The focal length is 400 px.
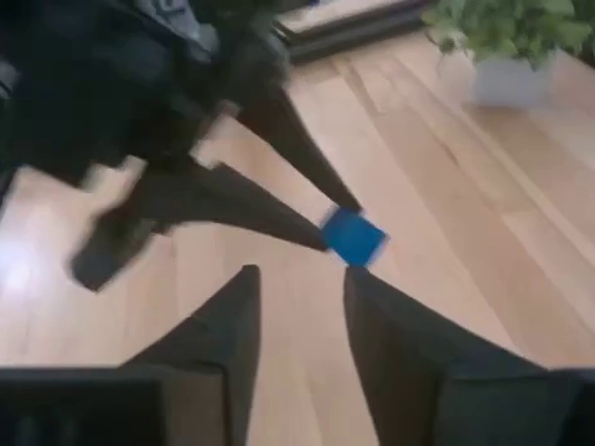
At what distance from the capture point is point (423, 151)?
41.5 cm

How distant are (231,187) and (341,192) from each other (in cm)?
5.0

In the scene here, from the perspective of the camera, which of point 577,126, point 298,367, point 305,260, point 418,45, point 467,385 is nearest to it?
point 467,385

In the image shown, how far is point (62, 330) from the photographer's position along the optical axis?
0.348 m

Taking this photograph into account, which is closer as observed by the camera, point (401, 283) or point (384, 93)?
point (401, 283)

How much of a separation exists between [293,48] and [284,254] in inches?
13.97

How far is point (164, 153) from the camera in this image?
0.169 meters

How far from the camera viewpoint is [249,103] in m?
0.163

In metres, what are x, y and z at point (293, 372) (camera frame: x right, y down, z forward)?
(-0.004, 0.107, 0.289)

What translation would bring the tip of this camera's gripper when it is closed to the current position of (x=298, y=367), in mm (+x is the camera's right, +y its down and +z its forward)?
(-3, 86, 181)

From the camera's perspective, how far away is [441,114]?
45.0 centimetres

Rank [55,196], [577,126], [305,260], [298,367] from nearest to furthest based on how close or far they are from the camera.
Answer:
[298,367] → [305,260] → [577,126] → [55,196]

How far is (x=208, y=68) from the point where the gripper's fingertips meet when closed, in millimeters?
101

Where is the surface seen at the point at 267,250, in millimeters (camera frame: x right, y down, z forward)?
(-28, 25, 367)

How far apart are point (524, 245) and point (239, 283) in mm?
301

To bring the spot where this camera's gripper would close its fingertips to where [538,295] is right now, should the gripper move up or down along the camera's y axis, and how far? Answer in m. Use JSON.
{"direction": "down", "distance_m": 0.034}

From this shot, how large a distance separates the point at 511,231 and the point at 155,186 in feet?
0.943

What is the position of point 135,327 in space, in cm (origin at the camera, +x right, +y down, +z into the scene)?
(-13.9, 9.0, 33.6)

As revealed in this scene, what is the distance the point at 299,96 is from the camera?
527mm

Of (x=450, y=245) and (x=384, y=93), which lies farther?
(x=384, y=93)

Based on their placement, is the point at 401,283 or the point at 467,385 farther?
the point at 401,283

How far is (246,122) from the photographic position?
6.52 inches

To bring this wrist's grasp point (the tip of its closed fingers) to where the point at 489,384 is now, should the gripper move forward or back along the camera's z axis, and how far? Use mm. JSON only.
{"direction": "back", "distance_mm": 57}

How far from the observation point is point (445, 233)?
34.6cm

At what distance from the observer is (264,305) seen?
1.082 ft

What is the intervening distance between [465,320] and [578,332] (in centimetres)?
6.8

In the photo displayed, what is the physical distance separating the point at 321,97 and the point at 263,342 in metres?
0.331
